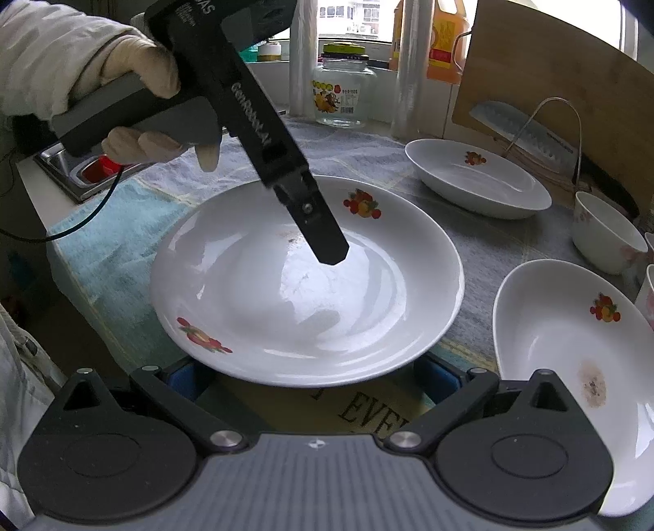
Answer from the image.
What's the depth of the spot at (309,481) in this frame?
1.7 inches or so.

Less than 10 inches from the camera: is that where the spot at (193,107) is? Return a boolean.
true

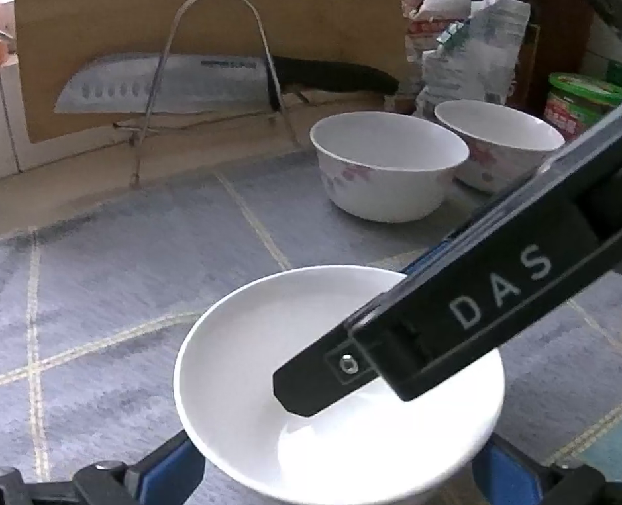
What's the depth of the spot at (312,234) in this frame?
12.8 inches or so.

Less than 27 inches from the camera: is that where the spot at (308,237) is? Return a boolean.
true

